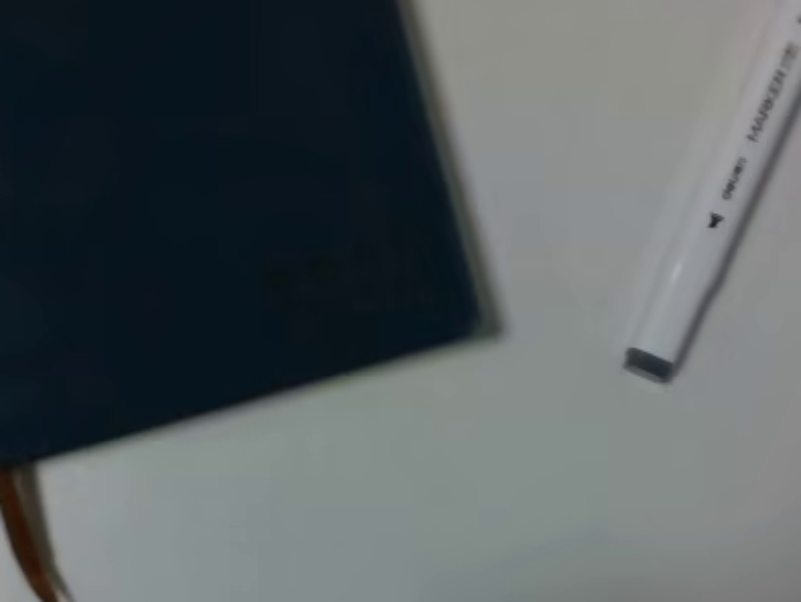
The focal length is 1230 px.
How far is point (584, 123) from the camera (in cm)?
35.6
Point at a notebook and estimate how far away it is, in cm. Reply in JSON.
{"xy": [135, 202], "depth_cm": 33.3}
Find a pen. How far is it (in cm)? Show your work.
Pixel: (726, 179)
Endpoints: (713, 167), (761, 189)
Size in the image = √((761 - 713)² + (189 - 167)²) = 53 px
Real size ≈ 1.5 cm
Distance = focal length × real size / size in the image = 1230 × 1.5 / 53 = 34.8 cm
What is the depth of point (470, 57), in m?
0.35
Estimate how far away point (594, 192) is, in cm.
35.6
